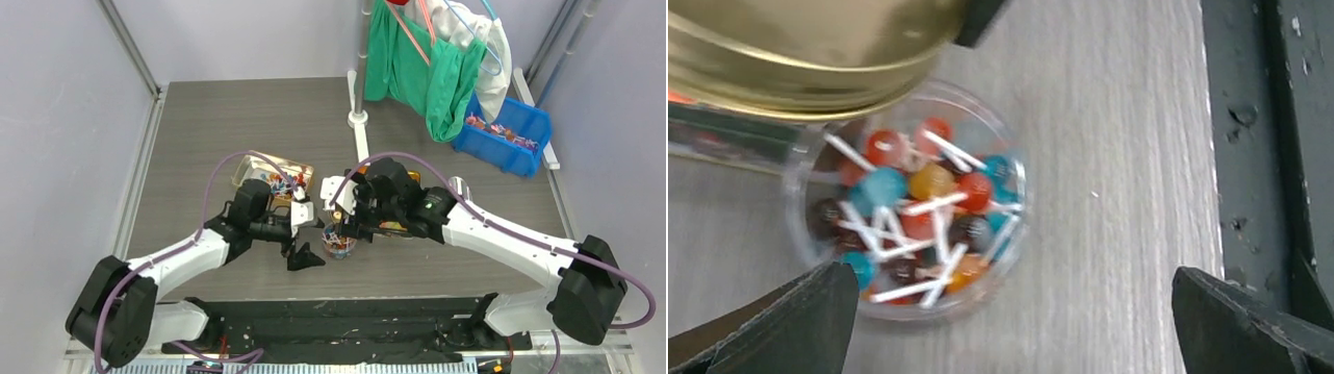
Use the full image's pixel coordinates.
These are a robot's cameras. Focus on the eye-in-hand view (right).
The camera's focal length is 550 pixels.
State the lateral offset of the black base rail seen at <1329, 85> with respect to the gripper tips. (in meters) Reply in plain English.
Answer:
Close to 0.159 m to the right.
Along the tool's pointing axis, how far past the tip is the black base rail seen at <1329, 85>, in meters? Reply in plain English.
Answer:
Around 0.143 m forward.
